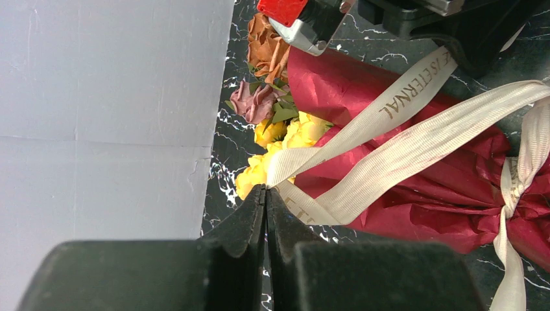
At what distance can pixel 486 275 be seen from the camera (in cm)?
22.4

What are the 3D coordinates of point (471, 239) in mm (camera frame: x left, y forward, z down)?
(-131, 180, 53)

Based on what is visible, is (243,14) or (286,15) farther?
(243,14)

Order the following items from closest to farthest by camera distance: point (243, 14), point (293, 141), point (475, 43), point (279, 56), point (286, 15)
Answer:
point (286, 15) < point (475, 43) < point (279, 56) < point (293, 141) < point (243, 14)

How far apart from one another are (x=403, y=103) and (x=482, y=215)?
0.298ft

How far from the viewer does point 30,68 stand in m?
0.361

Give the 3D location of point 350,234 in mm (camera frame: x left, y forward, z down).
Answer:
(-92, 319, 88)

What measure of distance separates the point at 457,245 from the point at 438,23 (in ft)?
0.466

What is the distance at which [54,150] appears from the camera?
404 millimetres

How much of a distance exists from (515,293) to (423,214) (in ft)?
0.221

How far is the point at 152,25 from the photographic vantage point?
1.427 feet

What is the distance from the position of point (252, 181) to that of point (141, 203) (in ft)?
0.826

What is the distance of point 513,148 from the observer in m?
0.210

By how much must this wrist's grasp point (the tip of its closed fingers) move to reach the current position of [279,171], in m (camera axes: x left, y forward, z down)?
(-0.008, 0.004, -0.010)

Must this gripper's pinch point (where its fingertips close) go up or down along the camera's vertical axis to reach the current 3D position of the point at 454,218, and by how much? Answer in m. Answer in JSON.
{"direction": "down", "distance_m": 0.023}

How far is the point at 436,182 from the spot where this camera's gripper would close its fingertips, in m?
0.114

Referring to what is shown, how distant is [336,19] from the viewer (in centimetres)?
14.0

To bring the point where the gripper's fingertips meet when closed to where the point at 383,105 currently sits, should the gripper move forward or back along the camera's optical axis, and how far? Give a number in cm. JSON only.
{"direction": "forward", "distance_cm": 2.0}

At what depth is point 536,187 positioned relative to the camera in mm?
157

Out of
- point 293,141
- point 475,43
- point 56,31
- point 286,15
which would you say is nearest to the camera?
point 286,15

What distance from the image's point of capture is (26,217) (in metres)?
0.405

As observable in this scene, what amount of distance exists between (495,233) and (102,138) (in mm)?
490

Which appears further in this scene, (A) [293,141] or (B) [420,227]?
(A) [293,141]

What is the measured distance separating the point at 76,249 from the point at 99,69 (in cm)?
46.2

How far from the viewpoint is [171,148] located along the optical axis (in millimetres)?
514

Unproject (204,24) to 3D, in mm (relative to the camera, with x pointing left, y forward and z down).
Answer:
(113, 484, -233)
